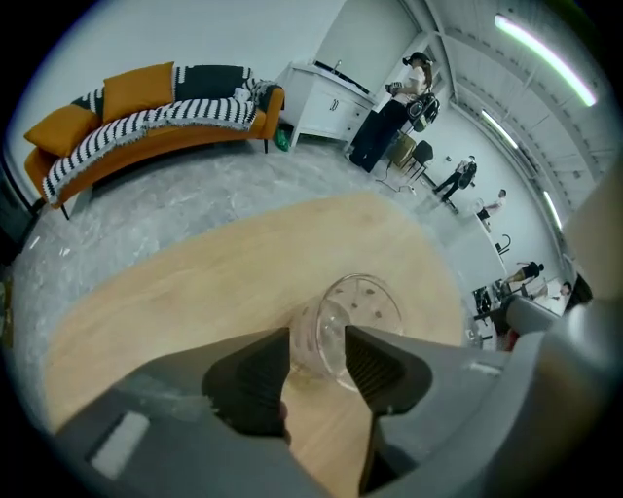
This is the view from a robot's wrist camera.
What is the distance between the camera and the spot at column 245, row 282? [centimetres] 17.1 cm
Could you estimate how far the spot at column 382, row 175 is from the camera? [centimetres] 187.9 cm
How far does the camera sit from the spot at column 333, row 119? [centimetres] 125.1 cm
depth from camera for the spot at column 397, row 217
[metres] 0.399 m
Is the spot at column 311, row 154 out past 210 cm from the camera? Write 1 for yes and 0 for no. 0
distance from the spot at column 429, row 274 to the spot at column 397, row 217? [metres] 0.187 m
